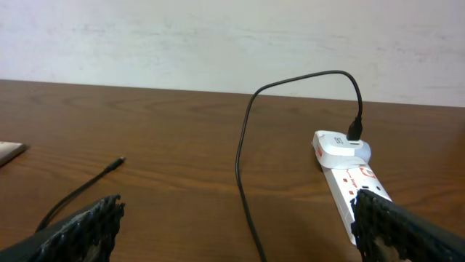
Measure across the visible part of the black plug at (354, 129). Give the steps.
True size ~ 3.6 cm
Opposite edges: (352, 140), (358, 117)
Size in pixels = sqrt((358 - 352)**2 + (140 - 117)**2) = 24 px
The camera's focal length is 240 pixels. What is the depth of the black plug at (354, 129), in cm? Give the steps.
Distance from the camera = focal length * true size / size in pixels = 240 * 3.6 / 24 = 36.0 cm
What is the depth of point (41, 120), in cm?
47.7
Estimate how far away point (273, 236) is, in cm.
26.7
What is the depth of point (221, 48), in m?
0.557
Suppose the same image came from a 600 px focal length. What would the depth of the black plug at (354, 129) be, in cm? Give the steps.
Distance from the camera = focal length * true size / size in pixels = 600 * 3.6 / 24 = 90.0 cm
